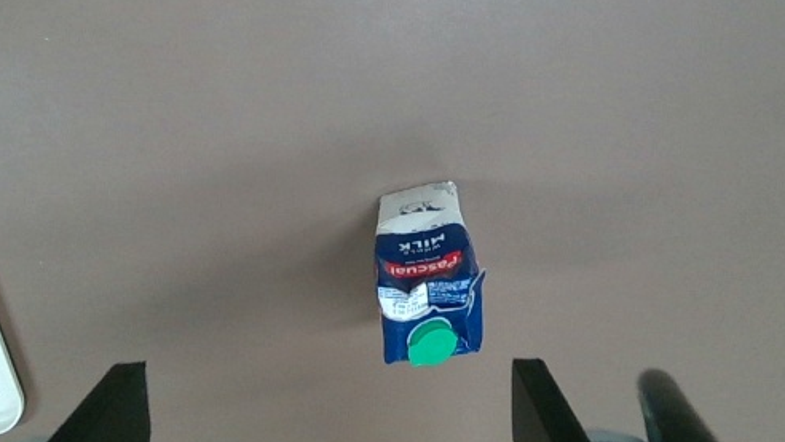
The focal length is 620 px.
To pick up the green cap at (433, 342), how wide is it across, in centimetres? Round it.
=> 3 cm.
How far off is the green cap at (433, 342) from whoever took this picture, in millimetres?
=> 412 mm.
